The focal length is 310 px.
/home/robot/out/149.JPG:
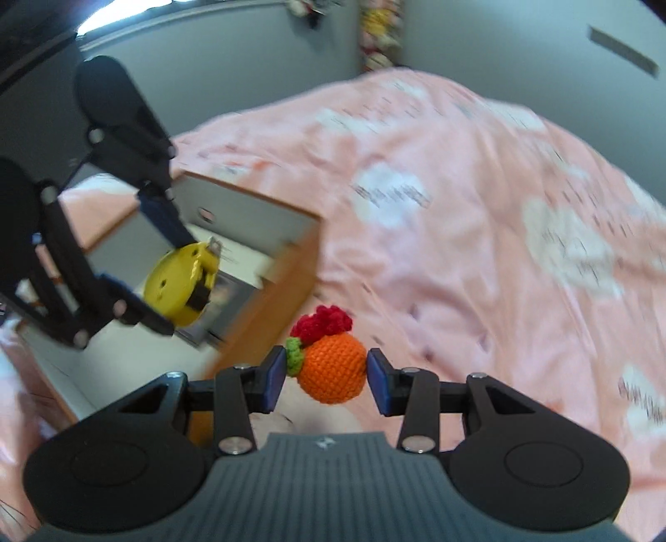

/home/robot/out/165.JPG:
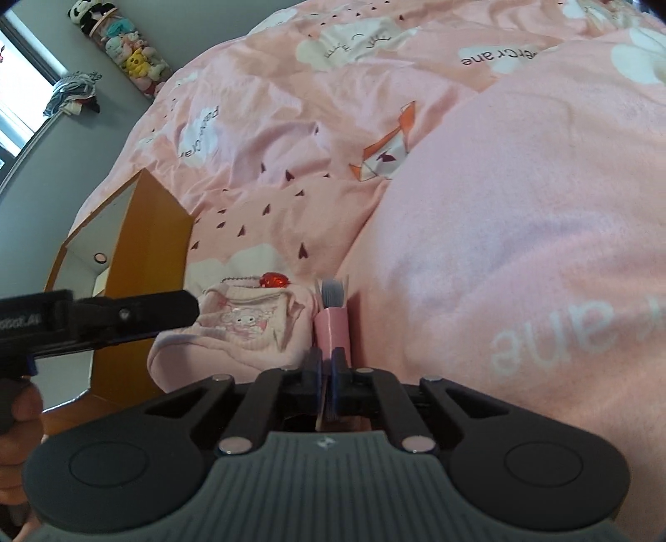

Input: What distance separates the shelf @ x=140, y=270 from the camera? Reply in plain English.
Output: About 27.1cm from the camera.
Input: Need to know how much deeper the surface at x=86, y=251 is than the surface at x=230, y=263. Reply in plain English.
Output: Roughly 8.3cm.
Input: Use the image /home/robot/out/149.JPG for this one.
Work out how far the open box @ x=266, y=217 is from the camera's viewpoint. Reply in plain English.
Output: That's 35.9cm.
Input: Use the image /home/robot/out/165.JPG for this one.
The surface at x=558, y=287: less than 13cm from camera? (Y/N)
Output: Y.
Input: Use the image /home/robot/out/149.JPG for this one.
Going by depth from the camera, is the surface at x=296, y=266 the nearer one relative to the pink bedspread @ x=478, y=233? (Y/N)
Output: Y.
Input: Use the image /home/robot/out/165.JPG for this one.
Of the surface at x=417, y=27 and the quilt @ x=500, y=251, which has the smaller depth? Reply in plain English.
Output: The closer one is the quilt @ x=500, y=251.
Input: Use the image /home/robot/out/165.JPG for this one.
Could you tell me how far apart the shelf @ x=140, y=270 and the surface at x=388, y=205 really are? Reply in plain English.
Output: Roughly 23.8cm in a straight line.
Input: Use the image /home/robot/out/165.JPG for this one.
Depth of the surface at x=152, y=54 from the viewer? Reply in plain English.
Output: It's 146.6cm away.
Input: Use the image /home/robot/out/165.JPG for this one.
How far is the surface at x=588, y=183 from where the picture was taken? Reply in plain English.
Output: Somewhere near 9.1cm.
